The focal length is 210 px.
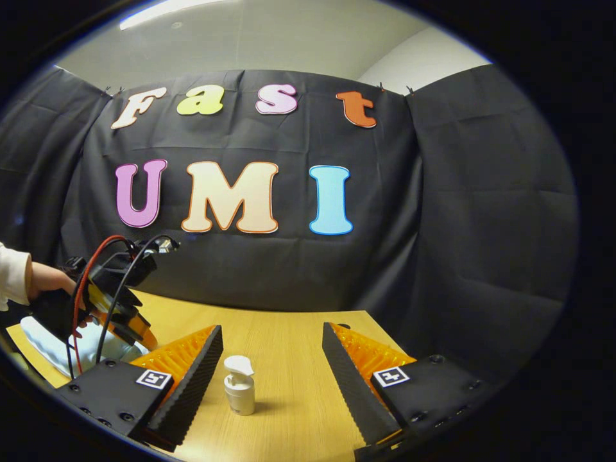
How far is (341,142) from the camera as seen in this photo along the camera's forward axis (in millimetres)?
820

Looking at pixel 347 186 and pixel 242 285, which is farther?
pixel 347 186

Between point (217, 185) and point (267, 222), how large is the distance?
251 mm

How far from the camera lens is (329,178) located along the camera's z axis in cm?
79.7

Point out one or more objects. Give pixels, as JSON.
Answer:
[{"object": "suitcase", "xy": [54, 344]}]

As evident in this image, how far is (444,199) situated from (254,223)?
2.704 ft

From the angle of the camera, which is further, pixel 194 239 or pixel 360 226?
pixel 360 226

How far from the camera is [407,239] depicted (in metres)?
0.867

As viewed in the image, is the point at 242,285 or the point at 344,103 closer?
the point at 242,285

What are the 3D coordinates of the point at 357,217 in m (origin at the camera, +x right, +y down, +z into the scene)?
(0.201, -0.063, 0.809)

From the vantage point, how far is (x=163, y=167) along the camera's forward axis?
629 millimetres

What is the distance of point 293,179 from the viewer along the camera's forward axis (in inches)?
30.39

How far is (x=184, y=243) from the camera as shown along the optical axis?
0.678 metres

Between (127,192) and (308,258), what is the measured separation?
83.9 cm

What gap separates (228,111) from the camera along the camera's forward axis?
0.729 metres

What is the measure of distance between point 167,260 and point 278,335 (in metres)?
0.538

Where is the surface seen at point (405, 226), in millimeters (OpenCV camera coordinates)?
(438, -27, 848)

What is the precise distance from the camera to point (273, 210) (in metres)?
0.749
